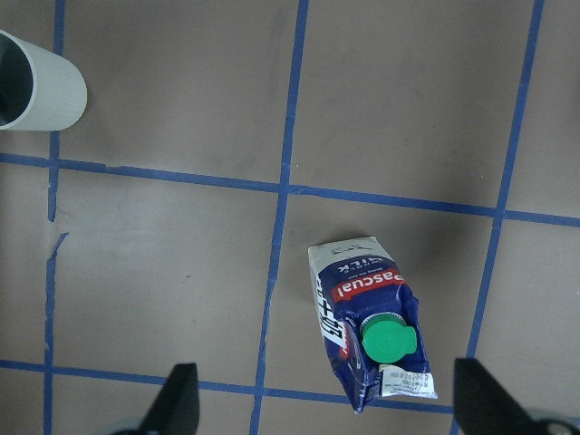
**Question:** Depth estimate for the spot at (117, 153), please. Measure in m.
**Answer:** Roughly 0.444 metres

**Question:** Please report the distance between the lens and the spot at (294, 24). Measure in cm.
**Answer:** Roughly 42.3 centimetres

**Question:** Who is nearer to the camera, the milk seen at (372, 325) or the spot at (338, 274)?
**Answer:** The milk seen at (372, 325)

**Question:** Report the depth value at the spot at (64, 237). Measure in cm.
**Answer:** Roughly 45.8 centimetres

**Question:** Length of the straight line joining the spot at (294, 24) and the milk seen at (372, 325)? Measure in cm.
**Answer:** Roughly 30.7 centimetres

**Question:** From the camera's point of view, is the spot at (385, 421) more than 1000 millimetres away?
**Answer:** No

